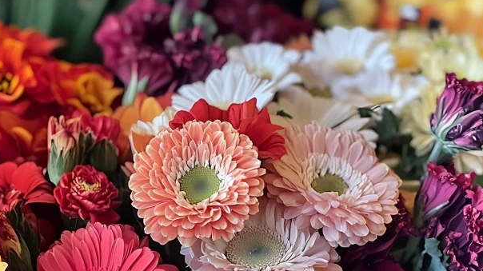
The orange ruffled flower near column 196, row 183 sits fifty centimetres from the camera.
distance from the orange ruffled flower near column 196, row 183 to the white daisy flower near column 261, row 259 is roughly six centimetres
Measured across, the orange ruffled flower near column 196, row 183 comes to seven centimetres.
